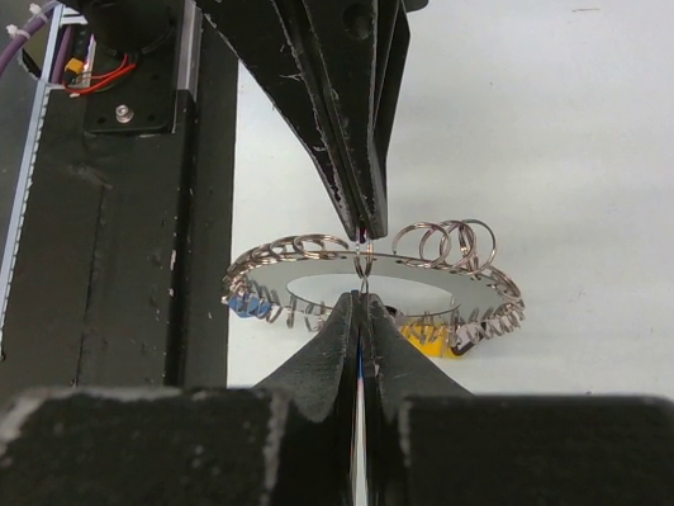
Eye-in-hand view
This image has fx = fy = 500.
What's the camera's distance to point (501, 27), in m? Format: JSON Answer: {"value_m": 0.433}
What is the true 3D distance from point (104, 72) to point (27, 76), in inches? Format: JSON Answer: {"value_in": 2.8}
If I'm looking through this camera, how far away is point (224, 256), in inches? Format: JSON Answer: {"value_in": 15.0}
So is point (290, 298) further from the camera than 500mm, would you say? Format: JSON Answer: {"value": false}
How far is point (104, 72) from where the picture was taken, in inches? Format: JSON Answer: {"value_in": 16.6}
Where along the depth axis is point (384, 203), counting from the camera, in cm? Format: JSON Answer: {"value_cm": 18.0}
